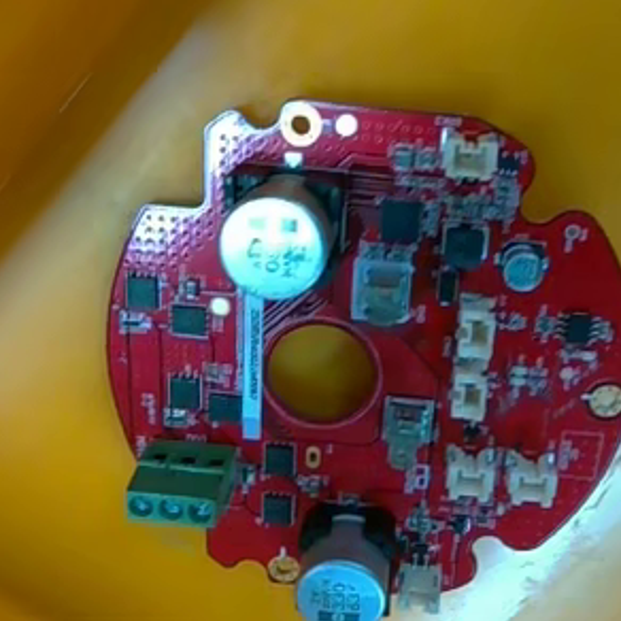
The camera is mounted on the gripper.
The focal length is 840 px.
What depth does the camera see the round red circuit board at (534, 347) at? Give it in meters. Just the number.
0.140
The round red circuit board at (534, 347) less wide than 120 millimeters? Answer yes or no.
Yes.
